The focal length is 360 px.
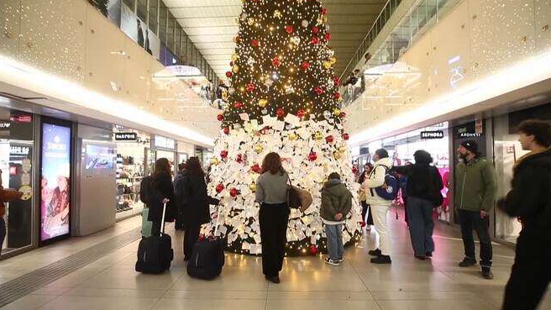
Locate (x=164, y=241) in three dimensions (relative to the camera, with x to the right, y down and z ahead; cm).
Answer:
(-143, 111, 464)

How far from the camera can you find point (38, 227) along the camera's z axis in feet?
20.9

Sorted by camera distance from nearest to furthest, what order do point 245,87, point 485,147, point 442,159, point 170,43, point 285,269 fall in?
point 285,269, point 245,87, point 485,147, point 442,159, point 170,43

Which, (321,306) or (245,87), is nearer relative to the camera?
(321,306)

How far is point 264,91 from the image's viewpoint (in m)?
5.76

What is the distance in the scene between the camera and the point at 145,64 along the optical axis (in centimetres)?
887

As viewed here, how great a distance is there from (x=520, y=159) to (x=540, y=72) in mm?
2486

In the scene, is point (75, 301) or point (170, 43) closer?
point (75, 301)

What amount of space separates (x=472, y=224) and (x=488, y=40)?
2.84m

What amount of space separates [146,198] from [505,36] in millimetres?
5588

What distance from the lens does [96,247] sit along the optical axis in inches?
249

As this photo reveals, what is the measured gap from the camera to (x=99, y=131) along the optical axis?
27.0ft

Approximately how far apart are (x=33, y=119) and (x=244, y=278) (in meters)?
4.71

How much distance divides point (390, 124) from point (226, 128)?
6657 mm

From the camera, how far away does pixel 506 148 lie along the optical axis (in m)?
6.91

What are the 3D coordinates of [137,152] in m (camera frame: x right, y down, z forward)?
(-4.17, -0.07, 10.93)

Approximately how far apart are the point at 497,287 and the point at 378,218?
1620mm

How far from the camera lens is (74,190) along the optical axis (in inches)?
289

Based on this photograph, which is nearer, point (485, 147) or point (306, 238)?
point (306, 238)

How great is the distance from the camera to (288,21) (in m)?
5.87

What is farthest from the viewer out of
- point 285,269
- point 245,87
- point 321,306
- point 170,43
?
point 170,43

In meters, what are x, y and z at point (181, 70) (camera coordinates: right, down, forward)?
(-3.16, -2.86, 12.27)

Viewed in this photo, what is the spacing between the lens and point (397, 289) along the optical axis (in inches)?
156
